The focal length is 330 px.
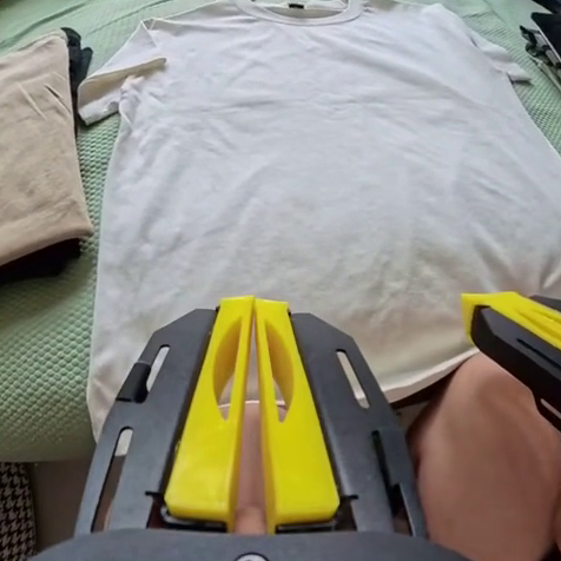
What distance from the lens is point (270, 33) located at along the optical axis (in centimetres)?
40.4

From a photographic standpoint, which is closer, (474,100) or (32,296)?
(32,296)

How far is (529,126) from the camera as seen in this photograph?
0.321 metres

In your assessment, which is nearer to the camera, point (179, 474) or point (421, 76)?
point (179, 474)

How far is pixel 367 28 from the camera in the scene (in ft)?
1.356

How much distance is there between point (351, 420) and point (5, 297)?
1.078 ft

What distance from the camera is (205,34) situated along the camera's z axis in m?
0.403

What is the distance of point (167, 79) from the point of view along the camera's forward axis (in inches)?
14.08

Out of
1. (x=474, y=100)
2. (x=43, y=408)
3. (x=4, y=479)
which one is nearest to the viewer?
(x=43, y=408)

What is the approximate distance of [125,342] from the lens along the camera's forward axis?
240mm

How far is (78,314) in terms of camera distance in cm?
25.2

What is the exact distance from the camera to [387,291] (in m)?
0.250

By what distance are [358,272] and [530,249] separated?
6.86 inches

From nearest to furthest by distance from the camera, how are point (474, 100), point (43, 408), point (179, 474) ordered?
point (179, 474)
point (43, 408)
point (474, 100)

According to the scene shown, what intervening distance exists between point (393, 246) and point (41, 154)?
13.04 inches

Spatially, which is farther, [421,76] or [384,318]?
[421,76]

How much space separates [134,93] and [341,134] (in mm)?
245

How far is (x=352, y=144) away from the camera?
306 mm

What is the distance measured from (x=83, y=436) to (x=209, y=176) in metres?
0.266

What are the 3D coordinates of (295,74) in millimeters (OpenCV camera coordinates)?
(21, -246, 360)

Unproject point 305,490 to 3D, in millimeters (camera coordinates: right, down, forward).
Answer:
(6, 44, 62)

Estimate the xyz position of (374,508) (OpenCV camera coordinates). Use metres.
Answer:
(0.021, 0.047, 0.058)

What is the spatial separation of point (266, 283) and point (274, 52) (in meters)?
0.328
